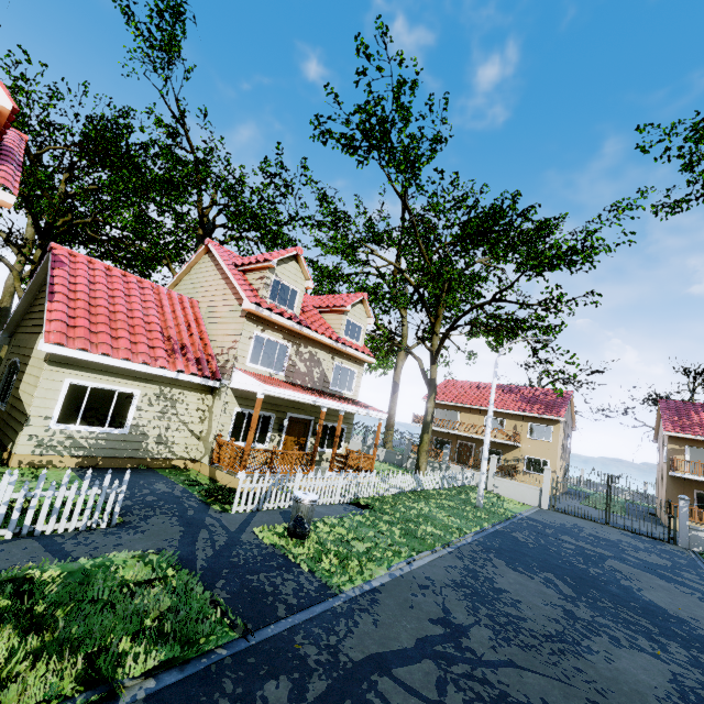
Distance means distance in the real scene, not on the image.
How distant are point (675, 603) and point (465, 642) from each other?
26.8 feet

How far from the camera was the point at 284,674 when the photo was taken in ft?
14.1

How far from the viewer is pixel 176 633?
4613 mm

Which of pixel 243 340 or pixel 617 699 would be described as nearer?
pixel 617 699

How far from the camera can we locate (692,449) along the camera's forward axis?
100.0 ft

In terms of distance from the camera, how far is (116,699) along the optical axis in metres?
3.56

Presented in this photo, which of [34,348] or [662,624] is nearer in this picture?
[662,624]

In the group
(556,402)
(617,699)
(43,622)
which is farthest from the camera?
(556,402)

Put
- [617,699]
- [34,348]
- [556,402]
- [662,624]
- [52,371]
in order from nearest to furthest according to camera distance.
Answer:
1. [617,699]
2. [662,624]
3. [52,371]
4. [34,348]
5. [556,402]

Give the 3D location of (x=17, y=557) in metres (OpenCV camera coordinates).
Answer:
(-5.14, 3.15, 5.40)

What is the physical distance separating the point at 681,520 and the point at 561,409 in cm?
1423

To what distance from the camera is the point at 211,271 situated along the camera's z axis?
15.9m

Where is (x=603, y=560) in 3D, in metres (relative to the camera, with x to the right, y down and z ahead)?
(8.85, 7.34, 12.39)

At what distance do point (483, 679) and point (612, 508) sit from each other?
32.8 m

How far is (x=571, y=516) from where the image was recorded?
20.8 meters

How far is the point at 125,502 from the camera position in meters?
8.41

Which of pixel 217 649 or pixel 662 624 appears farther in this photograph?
pixel 662 624

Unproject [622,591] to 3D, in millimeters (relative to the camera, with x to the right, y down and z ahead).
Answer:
(7372, 6531, 9609)

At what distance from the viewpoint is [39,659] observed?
3.68 metres

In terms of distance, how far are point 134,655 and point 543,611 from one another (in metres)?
7.65

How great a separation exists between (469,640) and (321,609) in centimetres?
247

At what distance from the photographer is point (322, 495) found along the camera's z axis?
12.1 meters

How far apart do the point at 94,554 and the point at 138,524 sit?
1.60 metres
